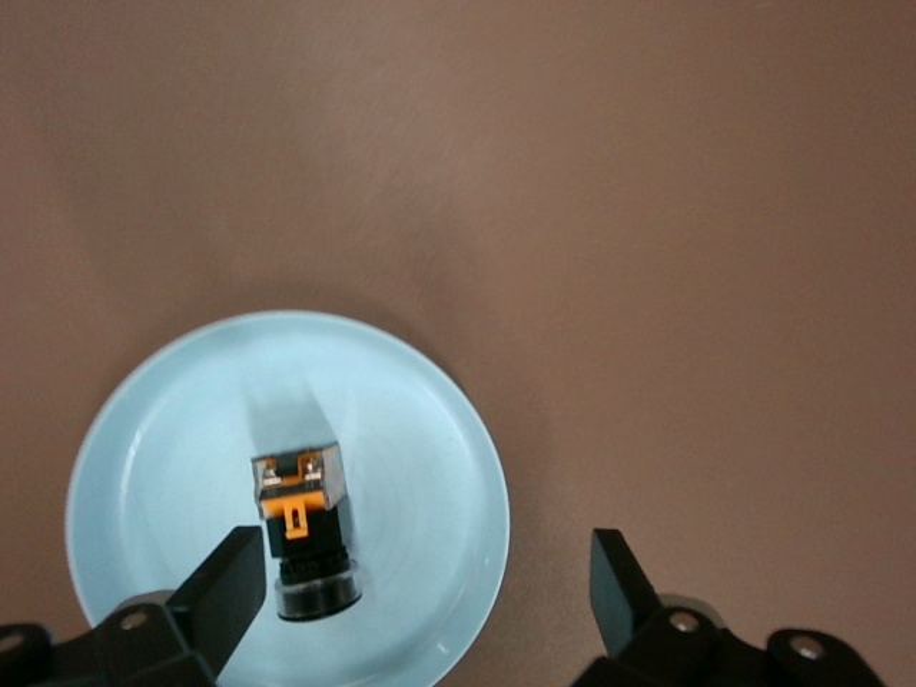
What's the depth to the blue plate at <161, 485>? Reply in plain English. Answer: Seen from the camera, the blue plate at <161, 485> lies at a depth of 24.2 cm.
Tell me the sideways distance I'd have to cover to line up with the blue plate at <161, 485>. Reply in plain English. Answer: Lining my fingers up with the blue plate at <161, 485> takes a sideways move of 12.2 cm to the left.
